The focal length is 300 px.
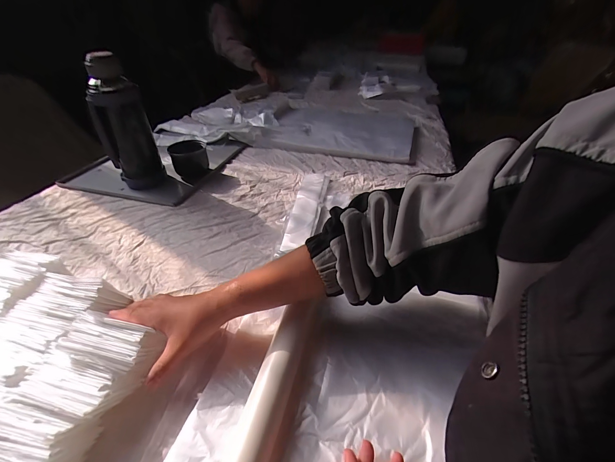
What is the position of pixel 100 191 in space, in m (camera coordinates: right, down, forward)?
(-0.481, -0.091, 0.689)

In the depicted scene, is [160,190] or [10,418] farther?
[160,190]

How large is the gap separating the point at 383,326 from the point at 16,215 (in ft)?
2.469

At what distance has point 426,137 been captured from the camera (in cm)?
93.4

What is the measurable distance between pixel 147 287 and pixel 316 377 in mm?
295

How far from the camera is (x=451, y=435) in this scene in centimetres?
17.2

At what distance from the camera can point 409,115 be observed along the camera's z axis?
1.125m

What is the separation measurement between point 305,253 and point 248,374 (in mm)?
155

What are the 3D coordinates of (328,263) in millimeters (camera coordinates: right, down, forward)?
(24, 36, 331)

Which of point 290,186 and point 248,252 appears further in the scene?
point 290,186

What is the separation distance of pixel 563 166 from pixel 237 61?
60.54 inches

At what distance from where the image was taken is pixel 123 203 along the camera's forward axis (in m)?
0.648

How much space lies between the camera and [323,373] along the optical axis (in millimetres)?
349

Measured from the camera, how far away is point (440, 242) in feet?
0.859

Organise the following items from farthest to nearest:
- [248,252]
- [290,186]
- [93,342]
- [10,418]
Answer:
[290,186] > [248,252] > [93,342] > [10,418]

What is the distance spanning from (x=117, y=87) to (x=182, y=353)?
53.8 cm

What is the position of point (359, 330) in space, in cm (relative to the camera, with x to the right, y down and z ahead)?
(6.8, 13.2, 39.3)

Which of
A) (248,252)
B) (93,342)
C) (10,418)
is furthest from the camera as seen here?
(248,252)

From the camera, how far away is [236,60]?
142.3 cm

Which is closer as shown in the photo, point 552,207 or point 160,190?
point 552,207

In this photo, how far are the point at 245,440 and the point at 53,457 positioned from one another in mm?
162

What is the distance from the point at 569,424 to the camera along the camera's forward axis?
13.3cm

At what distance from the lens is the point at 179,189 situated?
720 millimetres
